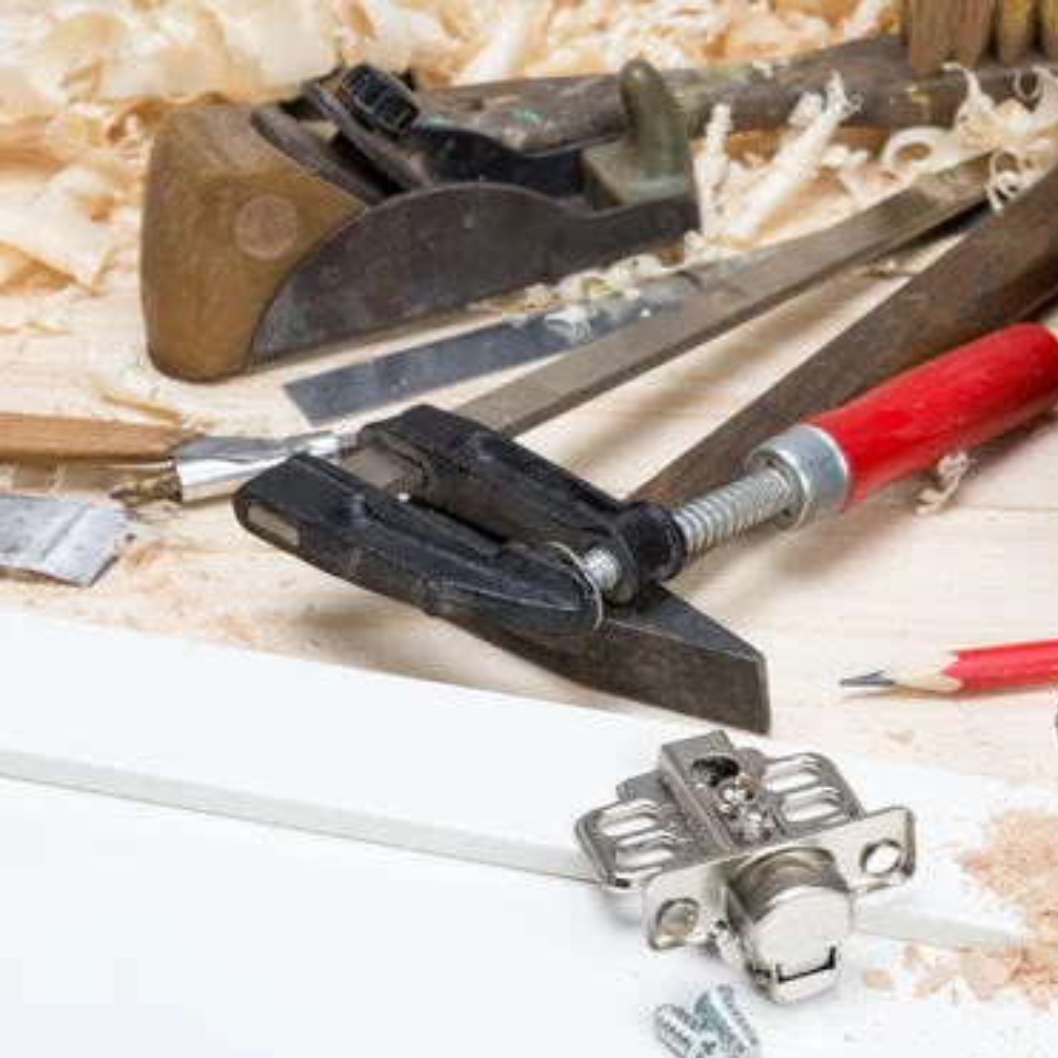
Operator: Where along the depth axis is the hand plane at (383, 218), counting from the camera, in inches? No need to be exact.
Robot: The camera is 37in from the hand plane at (383, 218).
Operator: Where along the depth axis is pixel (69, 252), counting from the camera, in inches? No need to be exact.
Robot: The camera is 39in from pixel (69, 252).
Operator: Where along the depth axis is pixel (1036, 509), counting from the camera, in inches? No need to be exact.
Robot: The camera is 35in from pixel (1036, 509).
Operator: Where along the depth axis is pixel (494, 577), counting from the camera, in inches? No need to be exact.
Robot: The camera is 31in from pixel (494, 577).
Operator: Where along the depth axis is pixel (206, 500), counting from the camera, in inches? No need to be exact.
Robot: The camera is 35in from pixel (206, 500).
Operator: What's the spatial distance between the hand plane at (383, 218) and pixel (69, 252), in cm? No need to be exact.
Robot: The distance is about 12cm.
